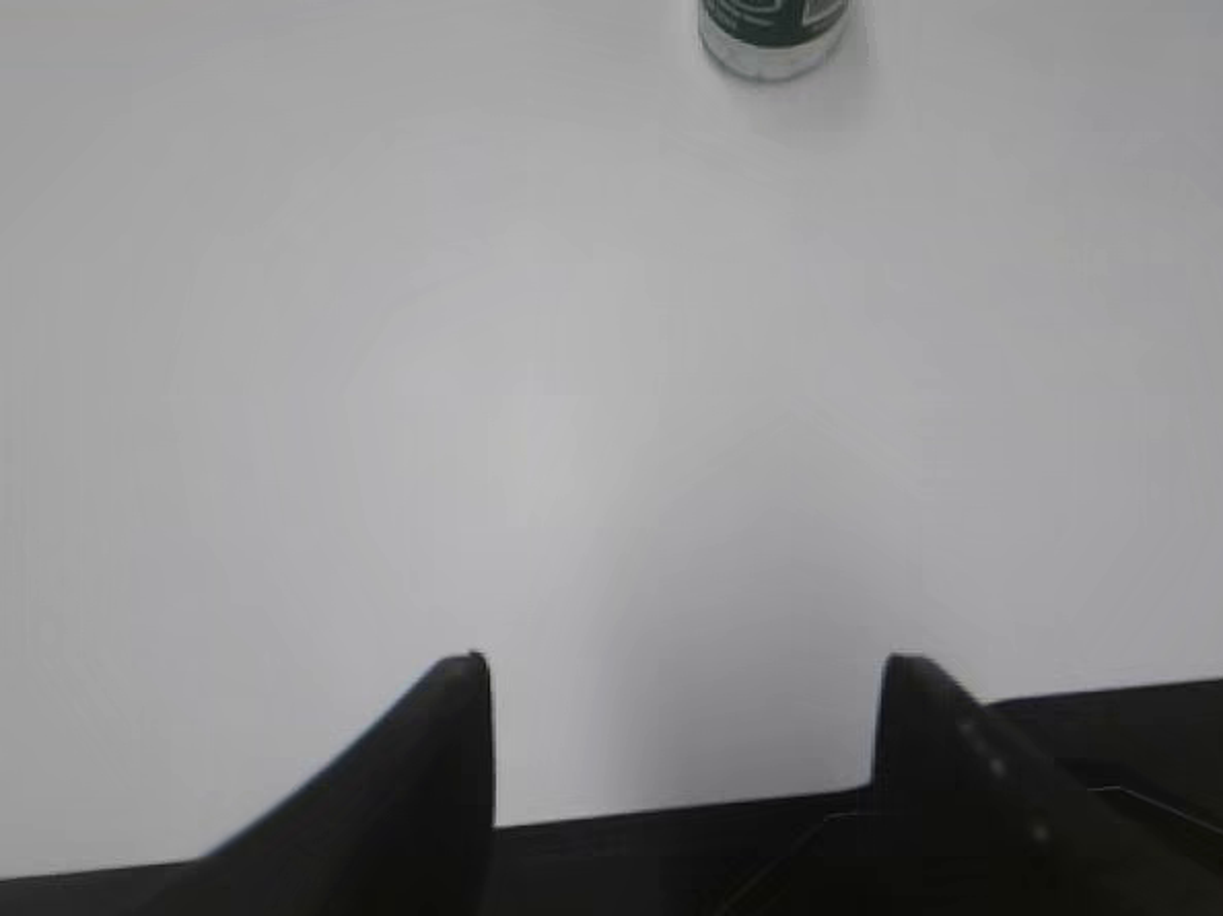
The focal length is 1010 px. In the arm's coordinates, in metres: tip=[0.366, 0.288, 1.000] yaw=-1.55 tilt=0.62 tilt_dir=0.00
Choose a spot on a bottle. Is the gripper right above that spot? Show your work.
Bottle: at (766, 40)
Where the gripper would land: (654, 732)
Gap right in the picture ~ 0.038 m
Gap up in the picture ~ 0.246 m
Picture right, in the arm's axes = (cos(yaw), sin(yaw)) = (cos(-1.55), sin(-1.55)) = (0.021, -1.000)
Picture up, in the arm's axes = (-sin(yaw), cos(yaw)) = (1.000, 0.021)
Move = gap right * picture right + gap up * picture up = 0.038 * (0.021, -1.000) + 0.246 * (1.000, 0.021) = (0.247, -0.033) m
Goal = tip + move = (0.366, 0.288) + (0.247, -0.033) = (0.613, 0.255) m
Length of the move = sqrt(0.247**2 + (-0.033)**2) = 0.249 m
Lined up (within 0.02 m)? 0.249 >= 0.02, so no
